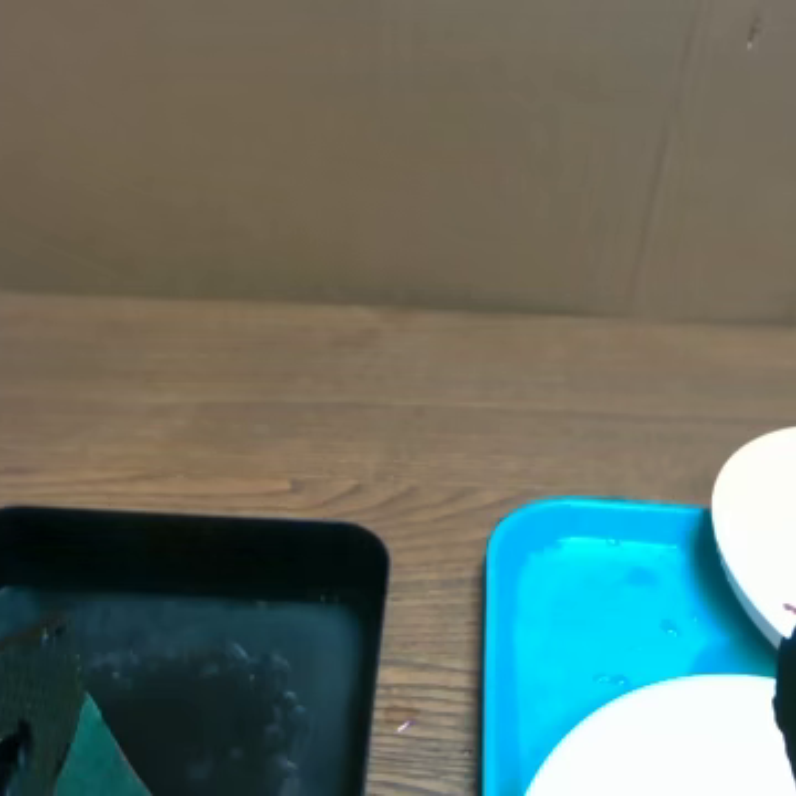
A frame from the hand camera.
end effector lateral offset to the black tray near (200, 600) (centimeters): 10.3 to the left
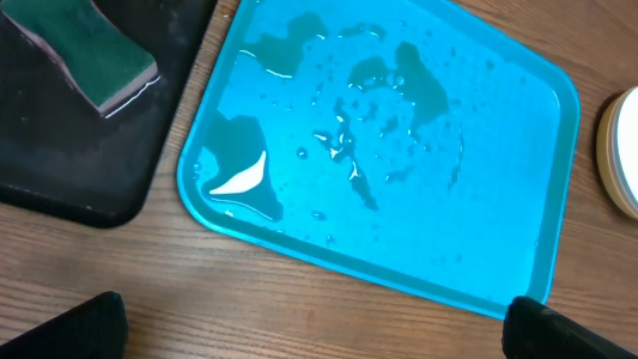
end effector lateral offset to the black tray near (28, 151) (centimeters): 20.6 to the left
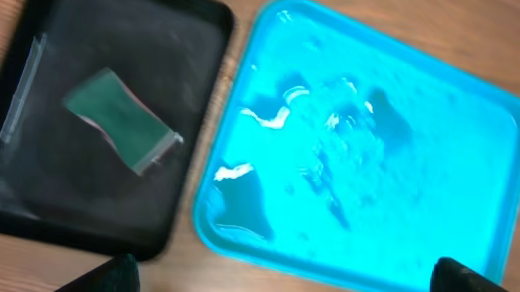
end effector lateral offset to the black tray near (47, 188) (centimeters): 23.3 to the left
